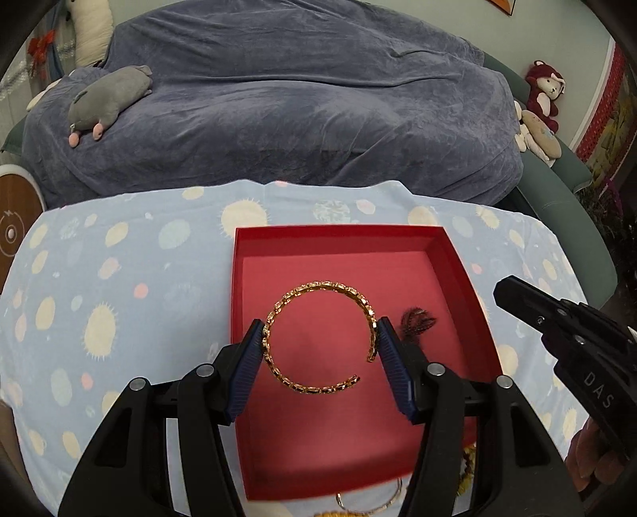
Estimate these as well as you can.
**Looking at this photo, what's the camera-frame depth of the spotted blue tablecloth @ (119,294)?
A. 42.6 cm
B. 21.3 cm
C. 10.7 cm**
B

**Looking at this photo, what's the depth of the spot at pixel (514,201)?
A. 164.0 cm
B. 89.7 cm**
B

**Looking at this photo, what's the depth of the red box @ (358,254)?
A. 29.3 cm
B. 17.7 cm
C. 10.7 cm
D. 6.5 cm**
A

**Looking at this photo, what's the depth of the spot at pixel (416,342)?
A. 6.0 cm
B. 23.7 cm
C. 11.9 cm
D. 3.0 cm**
B

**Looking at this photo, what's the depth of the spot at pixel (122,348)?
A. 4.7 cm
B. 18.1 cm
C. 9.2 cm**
B

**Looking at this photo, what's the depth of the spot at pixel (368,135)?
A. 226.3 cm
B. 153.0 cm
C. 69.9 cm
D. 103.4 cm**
C

